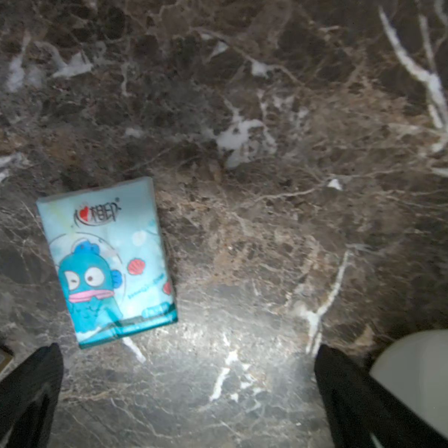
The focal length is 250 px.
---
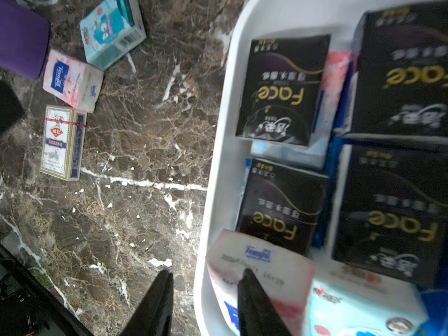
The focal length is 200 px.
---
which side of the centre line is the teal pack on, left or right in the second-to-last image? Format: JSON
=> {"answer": "left"}
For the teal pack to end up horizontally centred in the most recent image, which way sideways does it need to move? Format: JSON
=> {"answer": "right"}
